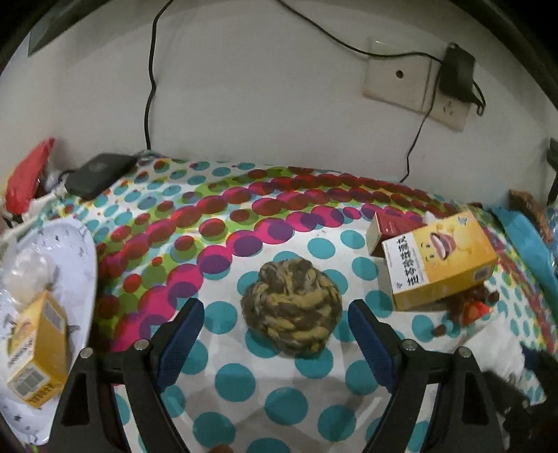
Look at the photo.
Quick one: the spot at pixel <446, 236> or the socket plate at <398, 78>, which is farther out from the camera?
socket plate at <398, 78>
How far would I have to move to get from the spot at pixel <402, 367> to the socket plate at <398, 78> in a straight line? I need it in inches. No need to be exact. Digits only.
11
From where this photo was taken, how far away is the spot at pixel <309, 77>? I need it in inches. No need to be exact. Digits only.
8
